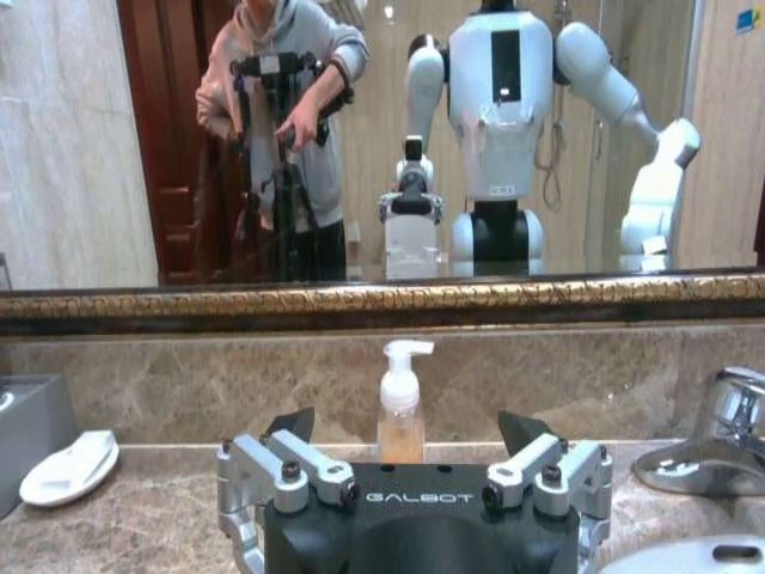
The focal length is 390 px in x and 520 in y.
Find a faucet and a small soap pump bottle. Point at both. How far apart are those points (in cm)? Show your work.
Faucet: pixel (721, 460), depth ≈ 39.7 cm
Small soap pump bottle: pixel (402, 421), depth ≈ 39.2 cm
Difference in the image plane ≈ 33.3 cm
Depth difference = 39.7 - 39.2 = 0.5 cm
Straight-line distance = sqrt(difference in the image plane^2 + depth difference^2) = sqrt(33.3^2 + 0.5^2) = 33.3 cm
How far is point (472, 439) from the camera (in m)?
0.511
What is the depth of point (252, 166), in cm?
143.9
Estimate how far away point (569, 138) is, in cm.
256.6
